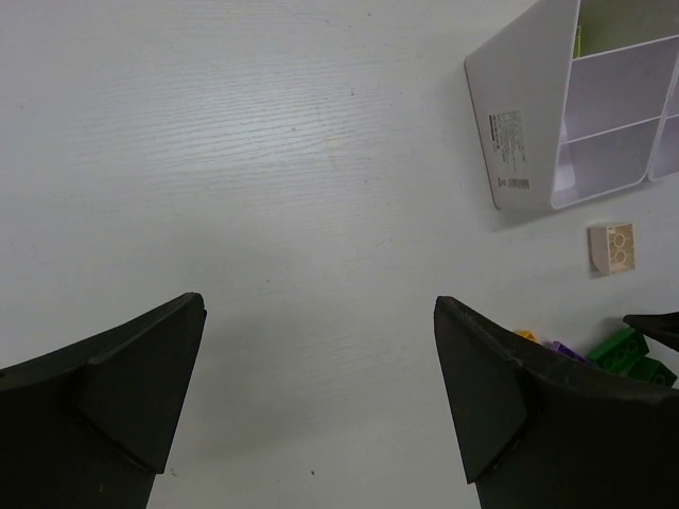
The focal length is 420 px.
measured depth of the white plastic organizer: 348 millimeters.
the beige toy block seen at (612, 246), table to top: 23 millimeters.
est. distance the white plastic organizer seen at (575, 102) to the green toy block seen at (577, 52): 42 millimeters.
